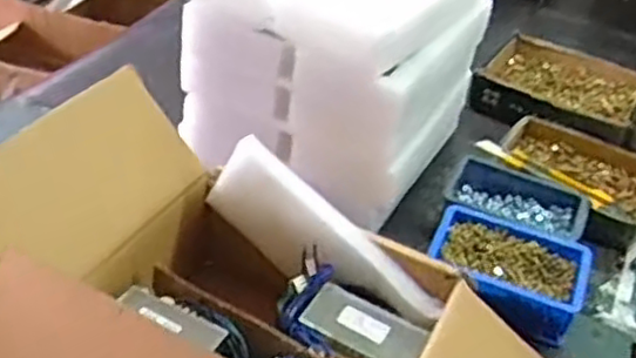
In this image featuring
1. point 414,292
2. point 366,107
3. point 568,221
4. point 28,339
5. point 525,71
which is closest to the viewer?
point 28,339

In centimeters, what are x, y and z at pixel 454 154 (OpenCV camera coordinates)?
(17.0, -3.1, 99.4)

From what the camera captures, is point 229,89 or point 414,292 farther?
point 229,89

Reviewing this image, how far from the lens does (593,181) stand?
968 mm

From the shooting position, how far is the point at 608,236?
0.89 meters

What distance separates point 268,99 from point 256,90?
0.59 inches

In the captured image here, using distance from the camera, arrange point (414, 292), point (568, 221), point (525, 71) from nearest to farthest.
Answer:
point (414, 292), point (568, 221), point (525, 71)

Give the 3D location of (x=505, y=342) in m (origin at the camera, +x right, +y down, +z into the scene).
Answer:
(0.139, 0.121, 0.603)

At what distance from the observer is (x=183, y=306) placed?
2.148 ft

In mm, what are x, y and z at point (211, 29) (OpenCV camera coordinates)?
(-108, -151, 786)

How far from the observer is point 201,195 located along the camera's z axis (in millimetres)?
720

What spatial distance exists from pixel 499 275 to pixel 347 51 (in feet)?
0.88

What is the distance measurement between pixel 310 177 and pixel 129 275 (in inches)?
9.63

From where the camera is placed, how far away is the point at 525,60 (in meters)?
1.11

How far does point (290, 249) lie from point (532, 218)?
1.044 ft

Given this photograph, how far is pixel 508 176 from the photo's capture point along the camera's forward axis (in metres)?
0.90

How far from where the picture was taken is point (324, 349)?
2.062ft

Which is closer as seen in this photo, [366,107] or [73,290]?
[73,290]

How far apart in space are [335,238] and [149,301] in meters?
0.16

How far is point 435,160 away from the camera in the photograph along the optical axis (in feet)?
3.25

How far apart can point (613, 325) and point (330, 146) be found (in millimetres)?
335

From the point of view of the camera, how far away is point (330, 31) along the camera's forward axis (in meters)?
0.73
